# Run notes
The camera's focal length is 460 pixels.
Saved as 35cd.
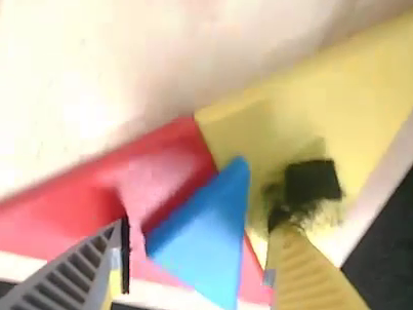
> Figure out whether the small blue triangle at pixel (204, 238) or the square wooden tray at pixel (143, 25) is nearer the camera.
square wooden tray
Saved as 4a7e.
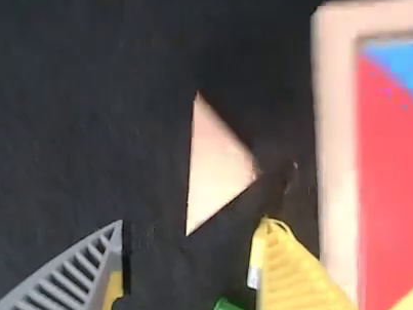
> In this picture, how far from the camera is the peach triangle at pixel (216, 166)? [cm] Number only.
16
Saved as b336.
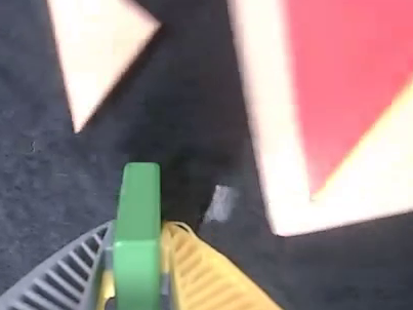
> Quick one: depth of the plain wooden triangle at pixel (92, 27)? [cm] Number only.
11
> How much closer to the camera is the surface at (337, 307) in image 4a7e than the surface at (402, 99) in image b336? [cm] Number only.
4
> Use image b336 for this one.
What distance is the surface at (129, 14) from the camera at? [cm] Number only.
11
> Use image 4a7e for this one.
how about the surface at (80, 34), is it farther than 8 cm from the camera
yes
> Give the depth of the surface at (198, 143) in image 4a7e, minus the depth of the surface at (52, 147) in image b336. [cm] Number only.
3
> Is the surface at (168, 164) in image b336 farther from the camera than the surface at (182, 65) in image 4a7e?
no
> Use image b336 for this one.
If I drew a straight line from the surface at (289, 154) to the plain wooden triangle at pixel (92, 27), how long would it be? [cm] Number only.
6
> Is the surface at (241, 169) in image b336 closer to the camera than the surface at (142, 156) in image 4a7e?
yes
